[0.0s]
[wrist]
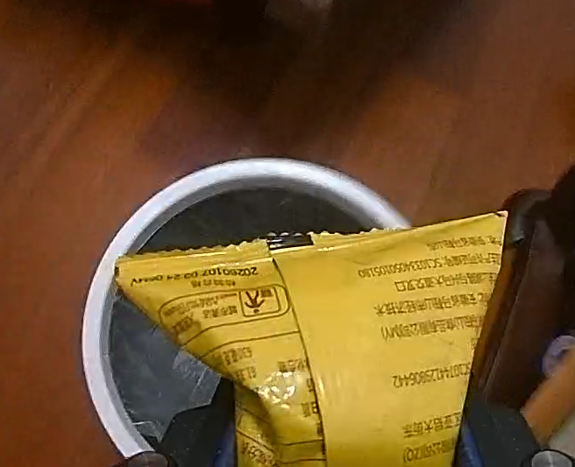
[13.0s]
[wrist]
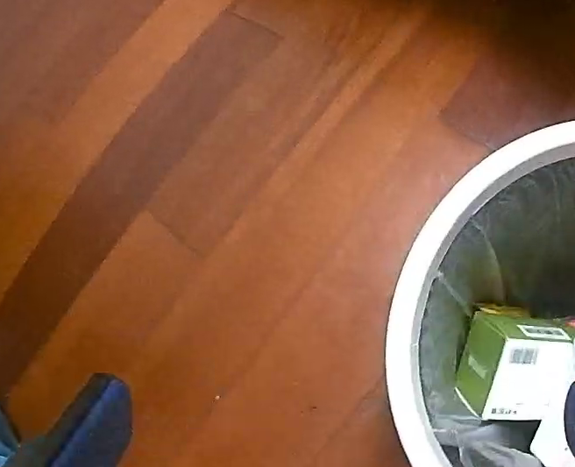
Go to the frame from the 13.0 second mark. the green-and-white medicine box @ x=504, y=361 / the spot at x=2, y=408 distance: 65.3 centimeters.
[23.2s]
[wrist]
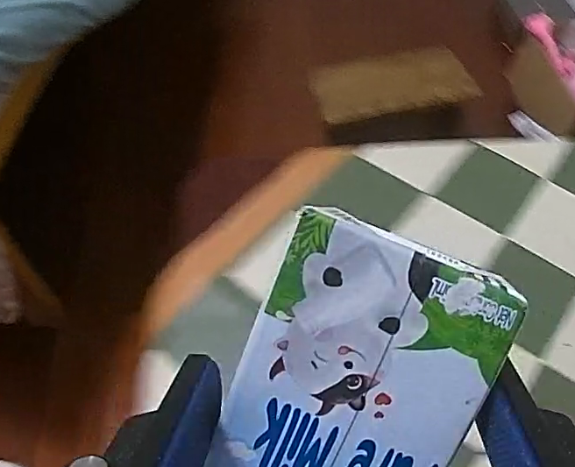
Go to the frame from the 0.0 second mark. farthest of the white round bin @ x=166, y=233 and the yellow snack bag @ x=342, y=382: The white round bin.
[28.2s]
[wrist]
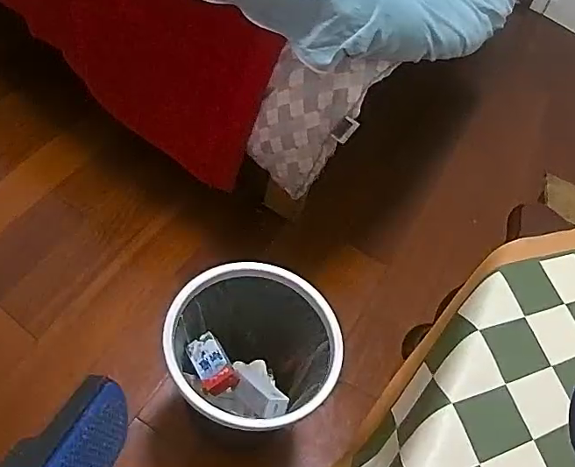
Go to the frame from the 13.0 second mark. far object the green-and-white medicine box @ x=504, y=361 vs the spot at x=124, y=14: The spot at x=124, y=14.
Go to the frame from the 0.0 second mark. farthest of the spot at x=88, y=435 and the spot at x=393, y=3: The spot at x=393, y=3.
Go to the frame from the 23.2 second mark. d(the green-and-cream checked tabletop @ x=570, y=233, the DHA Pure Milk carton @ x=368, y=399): 36.5 centimeters.
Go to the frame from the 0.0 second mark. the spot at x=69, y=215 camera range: 64.1 centimeters.
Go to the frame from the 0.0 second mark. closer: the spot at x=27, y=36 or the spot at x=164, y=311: The spot at x=164, y=311.
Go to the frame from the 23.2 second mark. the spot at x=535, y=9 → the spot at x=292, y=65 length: 67.6 centimeters.
